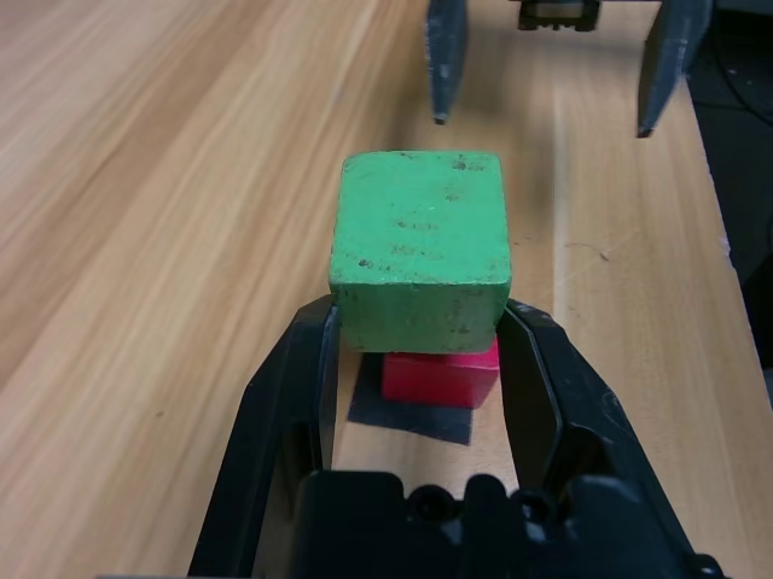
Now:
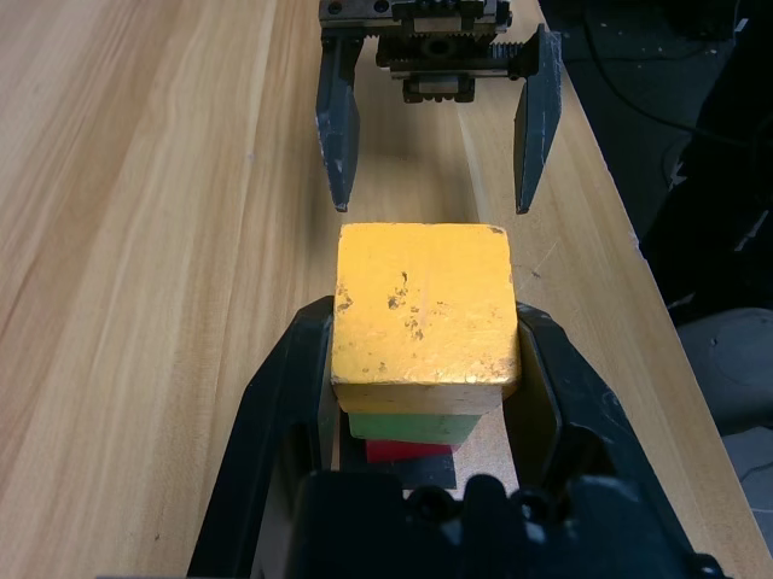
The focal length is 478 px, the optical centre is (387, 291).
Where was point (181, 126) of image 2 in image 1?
[277, 58]
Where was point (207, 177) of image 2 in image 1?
[289, 106]
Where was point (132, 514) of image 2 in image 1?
[141, 387]
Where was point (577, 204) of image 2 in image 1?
[666, 199]
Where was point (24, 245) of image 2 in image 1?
[110, 134]
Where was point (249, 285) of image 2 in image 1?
[305, 208]
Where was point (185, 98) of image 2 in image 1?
[287, 35]
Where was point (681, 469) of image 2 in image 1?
[731, 492]
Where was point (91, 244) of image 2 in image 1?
[168, 144]
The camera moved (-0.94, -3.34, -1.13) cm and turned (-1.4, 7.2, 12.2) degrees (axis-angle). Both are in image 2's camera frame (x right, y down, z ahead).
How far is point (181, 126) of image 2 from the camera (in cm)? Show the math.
In image 1: (277, 58)
Lens distortion: small
With the camera's turn undone = (277, 58) rotated by (1.4, -7.2, -12.2) degrees = (158, 69)
Shift in y = 69 - 126 = -57 px
Pixels from centre = 69 - 291 = -222 px
Depth = (focal length * move down - pixels from centre * move ahead) / shift = (478 * (-3.34) - (-222) * (-1.13)) / (-57) = (-1596.52 - 250.86) / (-57) = -1847.38 / (-57) = 32.4 cm
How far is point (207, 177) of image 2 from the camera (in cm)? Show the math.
In image 1: (289, 106)
Lens distortion: small
With the camera's turn undone = (289, 106) rotated by (1.4, -7.2, -12.2) degrees = (183, 118)
Shift in y = 118 - 177 = -59 px
Pixels from centre = 118 - 291 = -173 px
Depth = (focal length * move down - pixels from centre * move ahead) / shift = (478 * (-3.34) - (-173) * (-1.13)) / (-59) = (-1596.52 - 195.49) / (-59) = -1792.01 / (-59) = 30.4 cm
